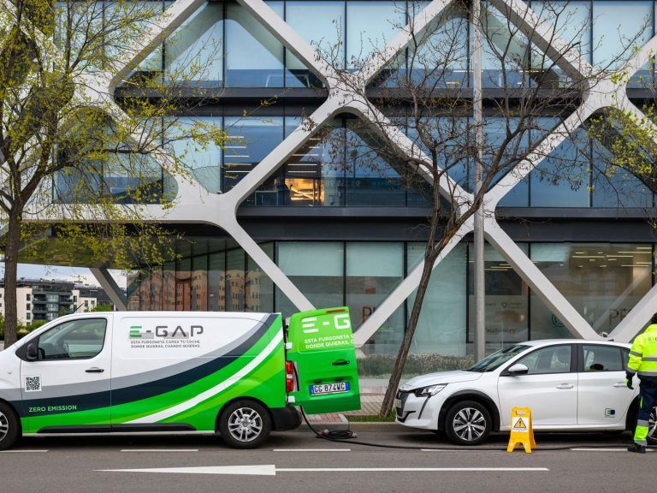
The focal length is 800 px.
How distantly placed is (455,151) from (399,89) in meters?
1.54

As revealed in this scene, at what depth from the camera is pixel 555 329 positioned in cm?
2201

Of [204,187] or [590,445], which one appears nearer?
[590,445]

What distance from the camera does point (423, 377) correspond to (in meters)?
12.0

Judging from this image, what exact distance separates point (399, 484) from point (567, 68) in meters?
15.0

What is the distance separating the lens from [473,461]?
33.0ft

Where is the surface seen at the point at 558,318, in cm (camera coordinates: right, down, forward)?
(614, 193, 2170)

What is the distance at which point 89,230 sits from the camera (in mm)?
16426

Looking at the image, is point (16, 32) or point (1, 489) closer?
point (1, 489)

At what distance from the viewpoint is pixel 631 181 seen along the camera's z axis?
18.9 metres

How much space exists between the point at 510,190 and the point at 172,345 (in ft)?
41.4

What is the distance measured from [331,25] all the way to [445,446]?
13512mm

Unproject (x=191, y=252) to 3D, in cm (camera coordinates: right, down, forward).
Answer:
(-423, 17, 2471)

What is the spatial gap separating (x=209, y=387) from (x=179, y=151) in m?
12.0

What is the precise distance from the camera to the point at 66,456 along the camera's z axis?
10214 millimetres

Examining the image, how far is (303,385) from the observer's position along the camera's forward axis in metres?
11.0

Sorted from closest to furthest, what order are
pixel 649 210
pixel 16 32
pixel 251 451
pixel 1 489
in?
1. pixel 1 489
2. pixel 251 451
3. pixel 16 32
4. pixel 649 210

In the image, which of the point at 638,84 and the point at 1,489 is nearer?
the point at 1,489

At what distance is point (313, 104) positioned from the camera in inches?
852

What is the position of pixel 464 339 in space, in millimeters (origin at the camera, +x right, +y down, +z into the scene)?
(3612, 2475, 21553)

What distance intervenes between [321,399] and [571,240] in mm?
12806

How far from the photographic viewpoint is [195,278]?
2468 cm

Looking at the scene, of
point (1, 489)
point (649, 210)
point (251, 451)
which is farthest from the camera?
point (649, 210)
